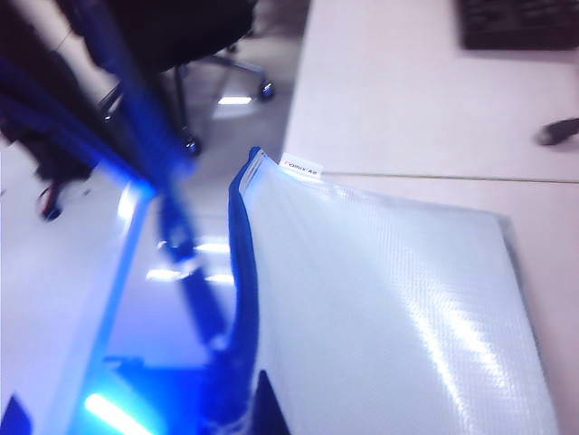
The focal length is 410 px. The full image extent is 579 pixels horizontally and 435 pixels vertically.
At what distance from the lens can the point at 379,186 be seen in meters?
0.396

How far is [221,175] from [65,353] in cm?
124.0

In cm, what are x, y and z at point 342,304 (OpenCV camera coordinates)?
(3.8, 6.9, 32.4)

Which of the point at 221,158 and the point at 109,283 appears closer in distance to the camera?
the point at 109,283

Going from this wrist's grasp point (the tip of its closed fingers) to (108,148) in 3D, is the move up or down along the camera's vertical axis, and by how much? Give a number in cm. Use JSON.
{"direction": "up", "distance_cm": 5.3}

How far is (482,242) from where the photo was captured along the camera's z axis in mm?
351

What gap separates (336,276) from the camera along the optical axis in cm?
33.8

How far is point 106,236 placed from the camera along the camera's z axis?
39.1 cm

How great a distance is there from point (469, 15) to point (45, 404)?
579 mm

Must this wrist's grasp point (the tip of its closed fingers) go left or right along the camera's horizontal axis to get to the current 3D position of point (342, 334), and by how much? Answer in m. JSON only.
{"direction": "right", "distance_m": 0.045}

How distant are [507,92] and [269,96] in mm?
1408

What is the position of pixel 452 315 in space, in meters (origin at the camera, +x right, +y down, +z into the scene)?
(0.120, 0.076, 0.314)

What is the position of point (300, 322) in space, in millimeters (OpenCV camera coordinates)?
(5, 81, 316)

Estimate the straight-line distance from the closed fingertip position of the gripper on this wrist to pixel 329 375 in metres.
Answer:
0.215

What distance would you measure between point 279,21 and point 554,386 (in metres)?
2.137

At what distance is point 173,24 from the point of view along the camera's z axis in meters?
1.179

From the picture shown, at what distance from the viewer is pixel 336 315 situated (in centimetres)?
31.9

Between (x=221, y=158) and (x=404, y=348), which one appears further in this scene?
(x=221, y=158)

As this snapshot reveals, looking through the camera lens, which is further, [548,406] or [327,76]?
[327,76]

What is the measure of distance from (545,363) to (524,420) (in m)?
0.046

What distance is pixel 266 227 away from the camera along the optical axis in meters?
0.359

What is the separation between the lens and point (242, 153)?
62.68 inches

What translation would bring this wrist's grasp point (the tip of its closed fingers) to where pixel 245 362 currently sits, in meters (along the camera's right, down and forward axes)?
(-0.027, 0.071, 0.210)

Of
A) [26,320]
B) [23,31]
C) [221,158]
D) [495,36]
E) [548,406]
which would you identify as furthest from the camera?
[221,158]

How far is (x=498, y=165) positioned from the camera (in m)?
0.396

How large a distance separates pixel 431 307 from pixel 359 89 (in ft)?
0.889

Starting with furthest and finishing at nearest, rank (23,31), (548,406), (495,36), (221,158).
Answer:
(221,158)
(495,36)
(548,406)
(23,31)
